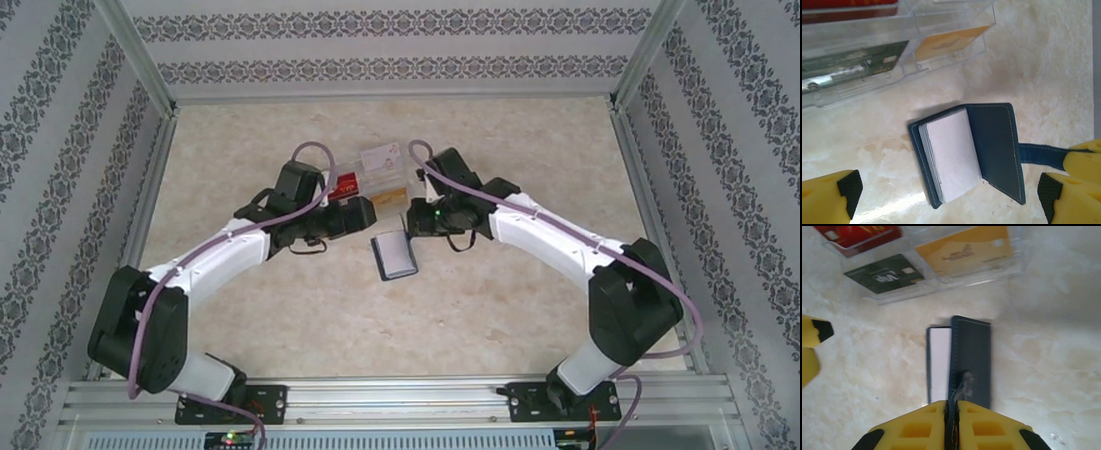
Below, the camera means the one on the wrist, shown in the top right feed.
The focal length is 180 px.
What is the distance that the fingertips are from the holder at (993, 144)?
11.3 centimetres
